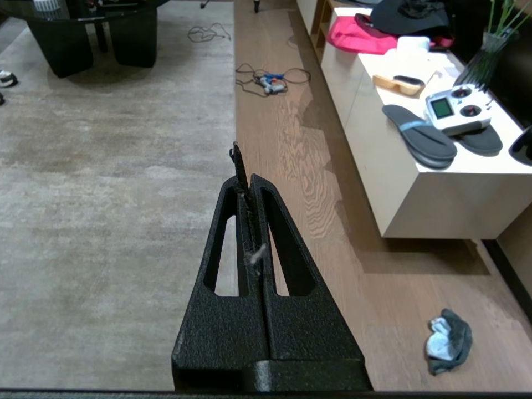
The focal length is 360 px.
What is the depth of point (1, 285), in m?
1.164
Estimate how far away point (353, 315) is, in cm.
110.7
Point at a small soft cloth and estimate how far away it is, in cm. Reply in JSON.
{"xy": [449, 344], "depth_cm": 101.1}
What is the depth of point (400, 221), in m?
1.109
